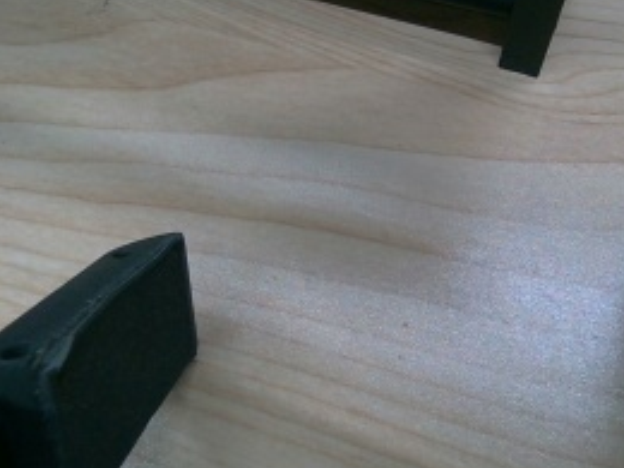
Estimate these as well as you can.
Input: Estimate the distance between the camera and the point at column 61, row 39. Use inches.
Output: The point at column 61, row 39 sits 5.6 in from the camera.
Input: At what distance from the camera does the point at column 392, row 147 appear? Use inches.
Output: From where the picture was taken, the point at column 392, row 147 is about 4.6 in away.
Input: Which is the more distant of the point at column 248, row 152 and the point at column 447, row 457?
Output: Between the point at column 248, row 152 and the point at column 447, row 457, the one lying at greater depth is the point at column 248, row 152.
